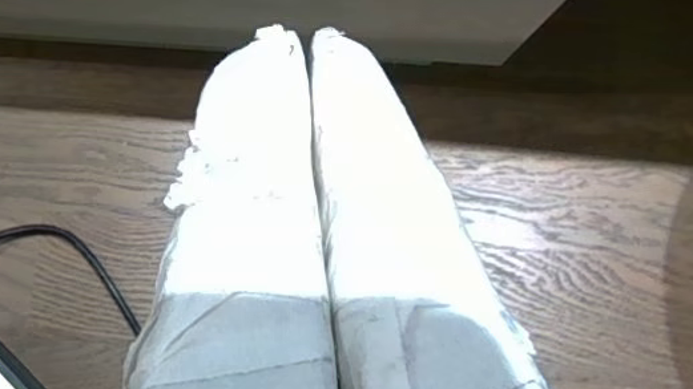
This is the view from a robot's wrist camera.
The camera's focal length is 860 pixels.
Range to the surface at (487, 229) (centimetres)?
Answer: Roughly 90.3 cm.
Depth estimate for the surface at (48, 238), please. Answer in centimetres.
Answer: The camera is 85.8 cm from the surface at (48, 238).
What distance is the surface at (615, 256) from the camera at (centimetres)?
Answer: Estimated at 91.7 cm.
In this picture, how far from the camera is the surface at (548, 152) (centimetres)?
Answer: Roughly 92.8 cm from the viewpoint.
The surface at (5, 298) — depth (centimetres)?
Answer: Somewhere near 84.4 cm.
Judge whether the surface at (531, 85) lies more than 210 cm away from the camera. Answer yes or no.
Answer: no
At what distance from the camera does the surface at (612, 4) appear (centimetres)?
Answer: The camera is 96.3 cm from the surface at (612, 4).
